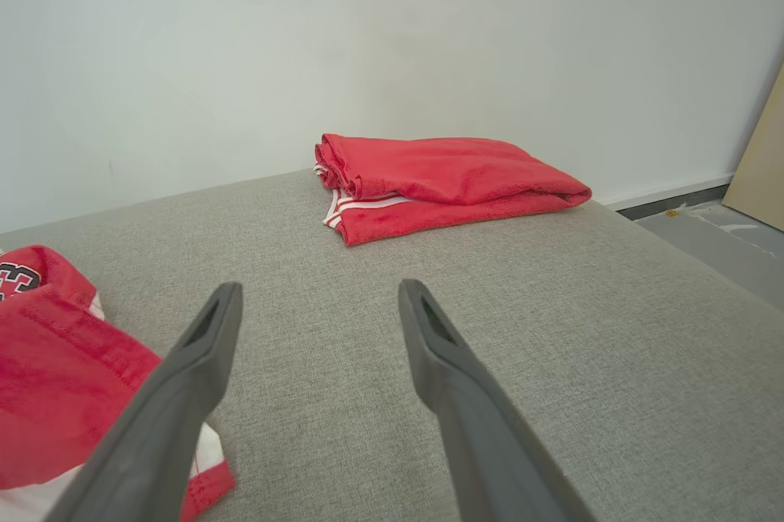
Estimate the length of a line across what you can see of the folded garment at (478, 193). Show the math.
Actual span: about 22.5 cm
Edge pixels: (328, 189), (591, 196)
Span in pixels = sqrt((591 - 328)^2 + (196 - 189)^2) = 263 px
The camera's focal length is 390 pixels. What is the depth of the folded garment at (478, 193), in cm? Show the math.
Distance = focal length * actual span / span in pixels = 390 * 22.5 / 263 = 33.4 cm
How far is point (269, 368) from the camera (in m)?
0.21
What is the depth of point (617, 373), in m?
0.19
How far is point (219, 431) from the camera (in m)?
0.18
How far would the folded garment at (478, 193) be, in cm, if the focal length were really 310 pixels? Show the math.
Distance = focal length * actual span / span in pixels = 310 * 22.5 / 263 = 26.5 cm
